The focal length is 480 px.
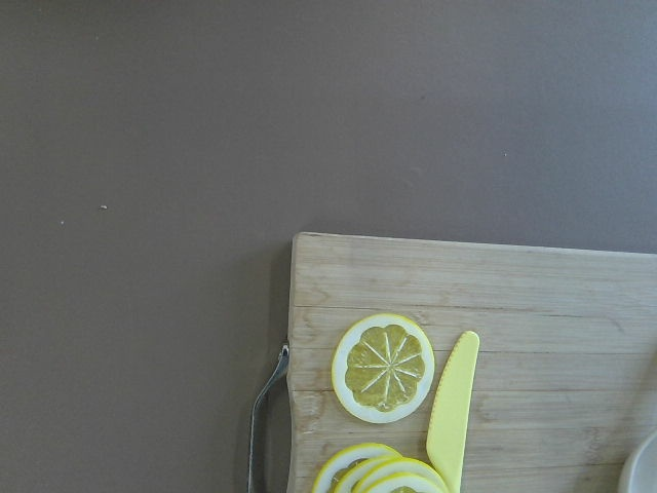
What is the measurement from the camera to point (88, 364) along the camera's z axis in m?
0.249

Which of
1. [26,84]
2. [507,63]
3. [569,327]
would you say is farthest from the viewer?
[507,63]

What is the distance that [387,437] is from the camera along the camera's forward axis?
26.1 centimetres

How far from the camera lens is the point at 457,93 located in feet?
0.997

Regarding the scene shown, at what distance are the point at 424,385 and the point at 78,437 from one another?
18.4cm

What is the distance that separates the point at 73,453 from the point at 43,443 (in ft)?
0.051

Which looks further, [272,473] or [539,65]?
[539,65]

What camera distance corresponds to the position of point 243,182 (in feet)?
0.893

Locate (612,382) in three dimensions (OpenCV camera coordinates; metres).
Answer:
(0.175, 0.083, 0.295)

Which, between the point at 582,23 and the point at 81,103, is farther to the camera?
the point at 582,23

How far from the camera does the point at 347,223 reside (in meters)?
0.283

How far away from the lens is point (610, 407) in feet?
0.962

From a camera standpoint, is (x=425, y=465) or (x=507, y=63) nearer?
(x=425, y=465)

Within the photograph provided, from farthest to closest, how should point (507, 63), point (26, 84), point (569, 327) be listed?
point (507, 63), point (569, 327), point (26, 84)

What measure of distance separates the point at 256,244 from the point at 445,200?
0.120 m

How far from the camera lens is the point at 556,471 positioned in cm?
28.2

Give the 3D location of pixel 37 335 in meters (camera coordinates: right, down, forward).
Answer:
(-0.150, 0.044, 0.245)

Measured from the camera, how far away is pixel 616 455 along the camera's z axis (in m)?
0.292

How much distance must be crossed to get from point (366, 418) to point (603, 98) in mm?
266

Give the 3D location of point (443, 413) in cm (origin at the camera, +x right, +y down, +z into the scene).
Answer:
(6.4, 9.1, 26.5)

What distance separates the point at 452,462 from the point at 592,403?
10.1 cm

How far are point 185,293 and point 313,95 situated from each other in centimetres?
13.7

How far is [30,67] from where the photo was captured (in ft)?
0.828
